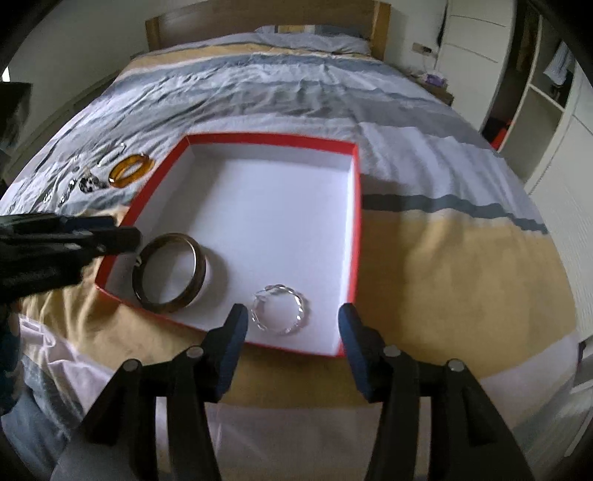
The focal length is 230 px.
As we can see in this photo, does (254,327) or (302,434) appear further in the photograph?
(254,327)

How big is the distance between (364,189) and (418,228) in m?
0.072

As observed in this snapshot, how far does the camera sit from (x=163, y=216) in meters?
0.215

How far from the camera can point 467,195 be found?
0.227 meters

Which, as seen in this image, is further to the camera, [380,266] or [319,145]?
[319,145]

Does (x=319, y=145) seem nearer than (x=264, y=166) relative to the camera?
Yes

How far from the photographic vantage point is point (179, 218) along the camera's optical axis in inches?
8.42

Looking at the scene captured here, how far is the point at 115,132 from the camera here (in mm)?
353

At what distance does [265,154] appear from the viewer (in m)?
0.247

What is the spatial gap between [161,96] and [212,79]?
0.565 feet

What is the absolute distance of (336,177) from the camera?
241 millimetres

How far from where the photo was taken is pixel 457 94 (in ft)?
3.293

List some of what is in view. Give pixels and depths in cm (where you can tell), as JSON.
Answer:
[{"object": "twisted silver ring", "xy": [278, 309]}, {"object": "striped bedspread", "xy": [333, 85], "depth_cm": 46.1}]

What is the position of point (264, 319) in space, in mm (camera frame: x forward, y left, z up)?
(166, 22, -53)

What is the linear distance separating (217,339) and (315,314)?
0.324 ft

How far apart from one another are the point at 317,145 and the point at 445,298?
0.198 metres

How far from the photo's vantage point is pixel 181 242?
197 millimetres

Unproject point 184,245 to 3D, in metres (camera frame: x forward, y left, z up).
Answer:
(0.196, 0.102, 0.004)
